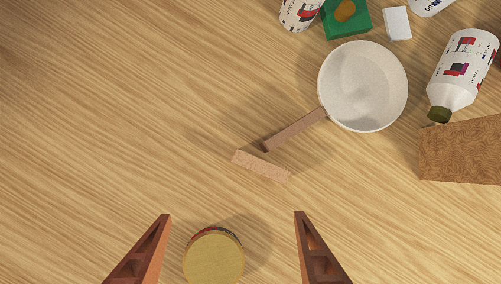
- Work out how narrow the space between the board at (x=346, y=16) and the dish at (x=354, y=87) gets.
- 20 mm
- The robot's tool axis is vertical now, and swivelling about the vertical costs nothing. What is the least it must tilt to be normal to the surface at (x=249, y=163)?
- 0 degrees
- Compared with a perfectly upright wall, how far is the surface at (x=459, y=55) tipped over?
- 43 degrees
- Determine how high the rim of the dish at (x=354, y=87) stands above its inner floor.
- 29 mm
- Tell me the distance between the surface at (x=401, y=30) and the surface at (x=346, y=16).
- 108 mm
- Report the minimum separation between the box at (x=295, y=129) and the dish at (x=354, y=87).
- 14 mm
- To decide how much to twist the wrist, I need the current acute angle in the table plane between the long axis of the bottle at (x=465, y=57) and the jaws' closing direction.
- 60 degrees
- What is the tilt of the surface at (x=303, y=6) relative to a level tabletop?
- 90 degrees
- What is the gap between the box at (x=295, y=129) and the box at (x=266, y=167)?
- 14 mm
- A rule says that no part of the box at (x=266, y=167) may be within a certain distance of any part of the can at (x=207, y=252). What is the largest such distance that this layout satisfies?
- 91 mm
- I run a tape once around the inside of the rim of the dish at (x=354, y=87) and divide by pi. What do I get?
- 135 mm
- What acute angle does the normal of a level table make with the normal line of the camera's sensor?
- 7 degrees
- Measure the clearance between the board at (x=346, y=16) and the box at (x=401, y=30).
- 32 mm
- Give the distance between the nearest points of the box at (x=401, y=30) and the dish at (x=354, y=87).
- 35 mm
